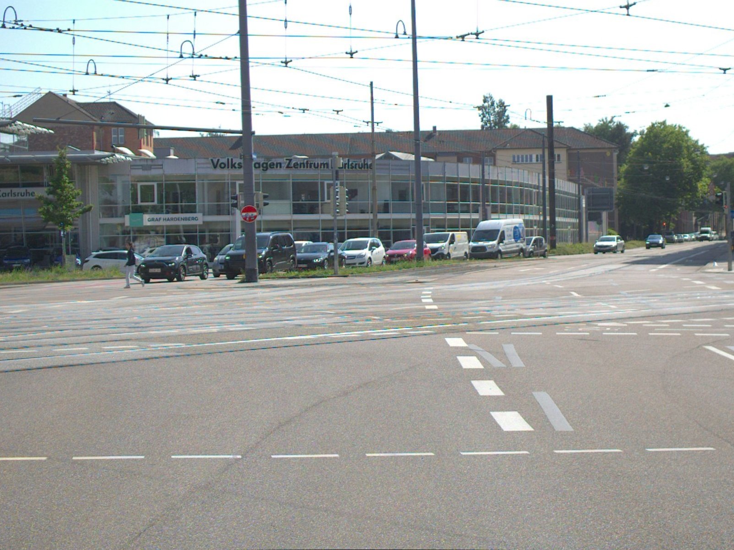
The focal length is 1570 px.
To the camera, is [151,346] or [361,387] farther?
[151,346]

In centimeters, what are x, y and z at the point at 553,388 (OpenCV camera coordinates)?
(196, 119, 1658)

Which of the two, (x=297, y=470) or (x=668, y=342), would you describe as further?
(x=668, y=342)

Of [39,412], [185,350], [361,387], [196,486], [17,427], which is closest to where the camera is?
[196,486]

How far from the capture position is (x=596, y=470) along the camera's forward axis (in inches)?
423

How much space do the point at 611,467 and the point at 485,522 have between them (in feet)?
8.56

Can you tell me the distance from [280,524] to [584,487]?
232 centimetres

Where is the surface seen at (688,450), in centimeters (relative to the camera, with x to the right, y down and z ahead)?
(240, 131, 1174)

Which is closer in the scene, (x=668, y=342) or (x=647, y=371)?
(x=647, y=371)

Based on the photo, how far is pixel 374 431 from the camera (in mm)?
13069

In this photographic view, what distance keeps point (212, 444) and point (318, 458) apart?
1142mm

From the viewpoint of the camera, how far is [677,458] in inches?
448

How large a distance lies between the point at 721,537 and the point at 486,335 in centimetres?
1528

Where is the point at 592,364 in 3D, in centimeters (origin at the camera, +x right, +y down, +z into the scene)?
(275, 108, 1914)

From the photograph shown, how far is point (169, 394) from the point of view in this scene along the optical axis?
1586 cm

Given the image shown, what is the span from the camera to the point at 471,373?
59.5 ft

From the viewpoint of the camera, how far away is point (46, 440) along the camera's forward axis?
12310mm

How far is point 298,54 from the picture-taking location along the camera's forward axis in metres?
35.6

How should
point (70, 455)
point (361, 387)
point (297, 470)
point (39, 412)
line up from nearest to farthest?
point (297, 470) → point (70, 455) → point (39, 412) → point (361, 387)

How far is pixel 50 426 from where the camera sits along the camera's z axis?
1318 centimetres

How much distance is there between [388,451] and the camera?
1176 cm

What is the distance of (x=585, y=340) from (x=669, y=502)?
525 inches

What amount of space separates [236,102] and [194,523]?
43.6 metres
